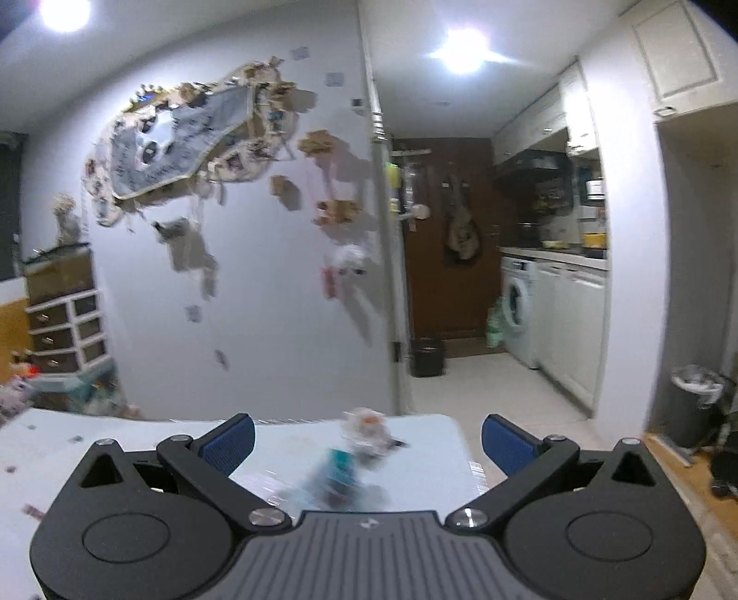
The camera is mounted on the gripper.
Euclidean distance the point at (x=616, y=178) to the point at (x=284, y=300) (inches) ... 59.1
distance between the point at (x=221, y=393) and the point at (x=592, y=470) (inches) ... 50.6
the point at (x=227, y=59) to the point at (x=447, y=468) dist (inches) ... 53.8
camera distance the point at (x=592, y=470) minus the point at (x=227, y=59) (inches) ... -30.1
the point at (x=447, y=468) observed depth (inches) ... 17.3
